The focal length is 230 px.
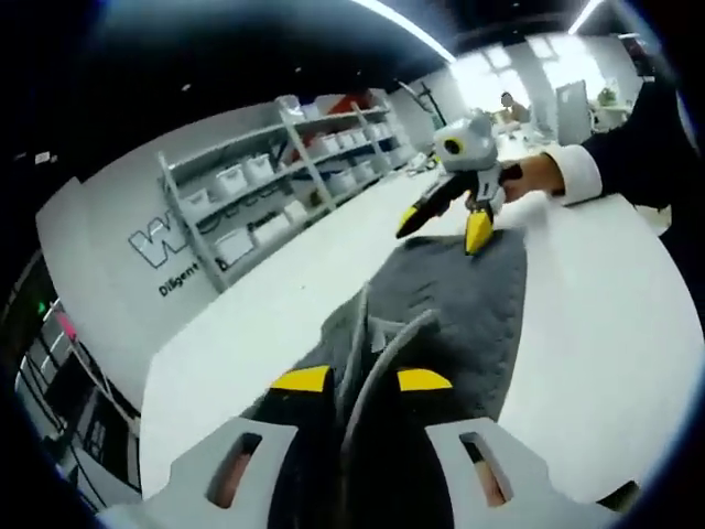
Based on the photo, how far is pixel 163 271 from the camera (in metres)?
1.820

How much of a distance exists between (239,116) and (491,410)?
3.623 metres

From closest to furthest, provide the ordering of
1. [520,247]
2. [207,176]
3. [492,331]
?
[492,331] < [520,247] < [207,176]

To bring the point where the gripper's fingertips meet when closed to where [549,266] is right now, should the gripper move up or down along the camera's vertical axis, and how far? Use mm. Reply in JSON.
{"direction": "up", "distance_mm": 48}

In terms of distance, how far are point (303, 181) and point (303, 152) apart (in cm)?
74.8

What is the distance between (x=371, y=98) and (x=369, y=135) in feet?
6.544

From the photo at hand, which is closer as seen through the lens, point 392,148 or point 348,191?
point 348,191

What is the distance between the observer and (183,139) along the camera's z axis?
1.960m

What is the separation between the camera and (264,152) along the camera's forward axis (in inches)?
107.49

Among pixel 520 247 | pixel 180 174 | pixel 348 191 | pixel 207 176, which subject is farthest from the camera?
pixel 348 191

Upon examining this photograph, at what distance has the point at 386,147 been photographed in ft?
14.576

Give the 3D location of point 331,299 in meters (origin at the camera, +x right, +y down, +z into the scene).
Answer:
(-0.041, 0.057, 0.367)

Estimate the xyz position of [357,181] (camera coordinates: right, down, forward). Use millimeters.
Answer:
(11, -1248, 3404)

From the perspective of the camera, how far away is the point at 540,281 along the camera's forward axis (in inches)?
6.91

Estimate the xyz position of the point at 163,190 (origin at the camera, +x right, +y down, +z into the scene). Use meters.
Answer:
(-2.143, -0.813, 1.827)

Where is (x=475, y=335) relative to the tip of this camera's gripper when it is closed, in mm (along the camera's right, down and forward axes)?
(92, 4, 30)

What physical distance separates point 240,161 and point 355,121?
2.236 metres

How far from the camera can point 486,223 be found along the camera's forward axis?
0.229 m

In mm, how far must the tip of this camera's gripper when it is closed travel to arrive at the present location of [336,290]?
263

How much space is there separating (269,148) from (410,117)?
3700 millimetres

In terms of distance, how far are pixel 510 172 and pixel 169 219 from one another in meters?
2.799

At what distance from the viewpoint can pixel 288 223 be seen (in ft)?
8.522

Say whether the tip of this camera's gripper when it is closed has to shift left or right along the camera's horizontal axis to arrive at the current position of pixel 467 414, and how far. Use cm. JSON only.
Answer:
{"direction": "right", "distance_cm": 4.2}

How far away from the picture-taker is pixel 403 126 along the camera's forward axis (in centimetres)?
489.5

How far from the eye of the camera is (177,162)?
1470mm

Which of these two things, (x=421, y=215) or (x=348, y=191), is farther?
(x=348, y=191)

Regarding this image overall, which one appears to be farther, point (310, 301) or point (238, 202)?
point (238, 202)
